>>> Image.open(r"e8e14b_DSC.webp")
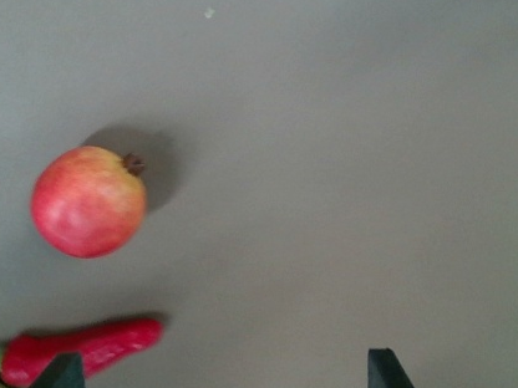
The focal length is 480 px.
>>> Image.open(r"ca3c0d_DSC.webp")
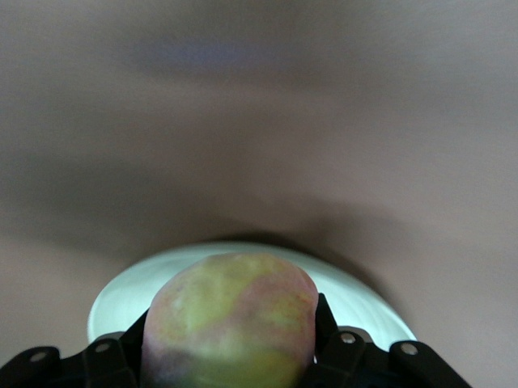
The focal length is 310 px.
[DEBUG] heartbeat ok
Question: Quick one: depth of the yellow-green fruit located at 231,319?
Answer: 4.1 inches

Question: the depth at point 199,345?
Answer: 3.9 inches

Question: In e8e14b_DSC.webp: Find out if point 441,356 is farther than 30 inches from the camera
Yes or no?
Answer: No

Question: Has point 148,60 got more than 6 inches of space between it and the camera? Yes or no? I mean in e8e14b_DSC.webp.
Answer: Yes

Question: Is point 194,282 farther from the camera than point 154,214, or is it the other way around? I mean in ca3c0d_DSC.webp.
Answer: Point 154,214

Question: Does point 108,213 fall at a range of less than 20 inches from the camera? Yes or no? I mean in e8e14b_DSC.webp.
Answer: Yes

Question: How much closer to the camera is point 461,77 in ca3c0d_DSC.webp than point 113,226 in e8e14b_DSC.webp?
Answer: 8.1 inches

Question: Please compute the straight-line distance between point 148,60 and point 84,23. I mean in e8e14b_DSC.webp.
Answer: 2.0 inches

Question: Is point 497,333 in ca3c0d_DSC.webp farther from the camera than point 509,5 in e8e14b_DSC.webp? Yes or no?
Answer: No

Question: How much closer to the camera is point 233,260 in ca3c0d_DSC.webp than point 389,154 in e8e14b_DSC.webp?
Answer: 11.2 inches

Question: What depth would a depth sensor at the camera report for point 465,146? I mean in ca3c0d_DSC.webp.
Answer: 5.4 inches

